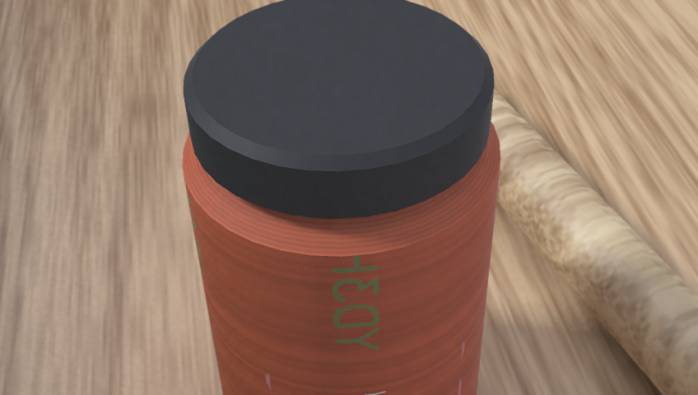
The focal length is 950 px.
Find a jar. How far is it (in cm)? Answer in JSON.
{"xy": [343, 197], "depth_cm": 16.9}
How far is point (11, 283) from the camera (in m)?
0.298
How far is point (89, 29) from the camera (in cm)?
41.3
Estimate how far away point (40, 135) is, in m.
0.356
